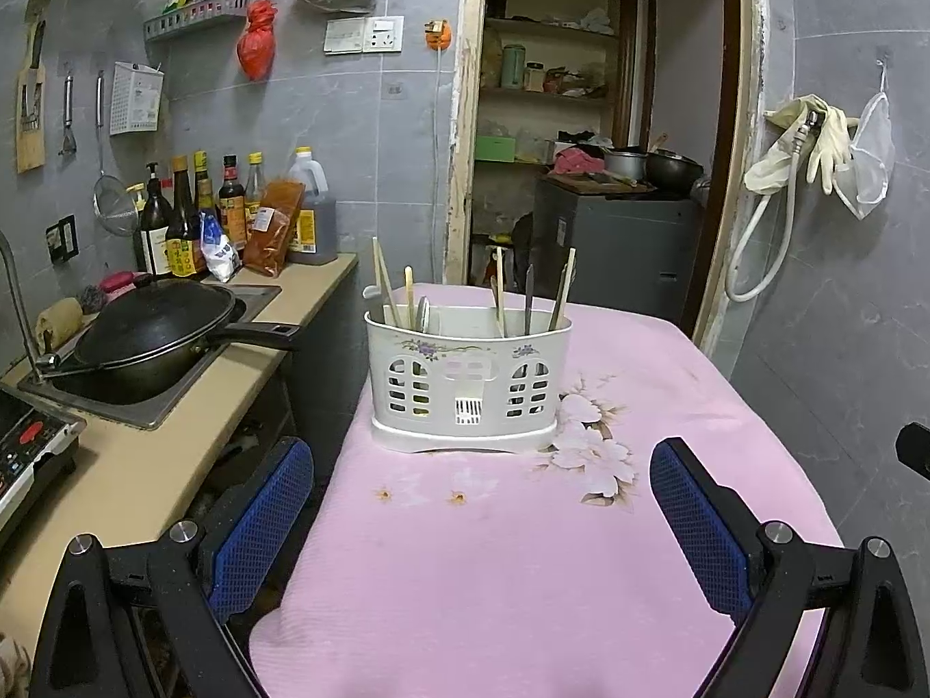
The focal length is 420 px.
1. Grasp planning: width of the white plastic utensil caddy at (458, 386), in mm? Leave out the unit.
176
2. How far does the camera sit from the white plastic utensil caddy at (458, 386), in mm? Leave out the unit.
363
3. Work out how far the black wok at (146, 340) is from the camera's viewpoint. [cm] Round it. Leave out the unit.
46
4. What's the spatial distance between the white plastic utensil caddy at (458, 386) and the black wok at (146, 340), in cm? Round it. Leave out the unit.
46
